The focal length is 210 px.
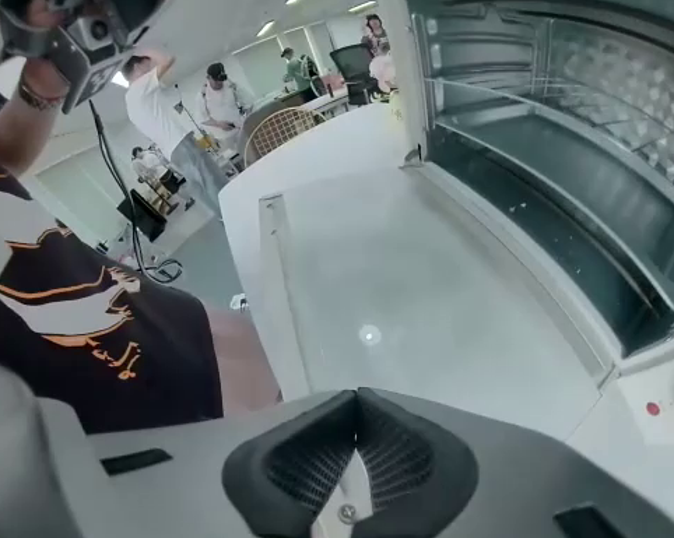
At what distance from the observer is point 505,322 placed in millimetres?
146

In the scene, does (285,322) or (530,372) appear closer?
(530,372)

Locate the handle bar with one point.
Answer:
(271, 281)

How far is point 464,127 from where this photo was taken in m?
0.196

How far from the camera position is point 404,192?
28.0 cm

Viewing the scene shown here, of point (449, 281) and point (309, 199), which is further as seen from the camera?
point (309, 199)

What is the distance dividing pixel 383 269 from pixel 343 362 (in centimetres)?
10.6

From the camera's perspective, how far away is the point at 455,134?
20.4 cm

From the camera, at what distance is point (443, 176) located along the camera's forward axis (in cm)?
24.2

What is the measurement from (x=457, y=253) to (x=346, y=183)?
0.223 m

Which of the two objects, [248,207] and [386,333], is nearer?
[386,333]

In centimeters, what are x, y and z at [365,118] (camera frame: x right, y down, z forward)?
(7.1, -42.2, 52.3)

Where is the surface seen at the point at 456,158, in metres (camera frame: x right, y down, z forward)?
(0.154, -0.149, 0.238)

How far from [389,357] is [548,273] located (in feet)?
0.535

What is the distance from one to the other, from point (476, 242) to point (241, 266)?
32.6cm

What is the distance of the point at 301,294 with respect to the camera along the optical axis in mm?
247

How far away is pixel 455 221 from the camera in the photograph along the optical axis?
22.1 cm

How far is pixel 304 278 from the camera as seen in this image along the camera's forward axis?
259mm
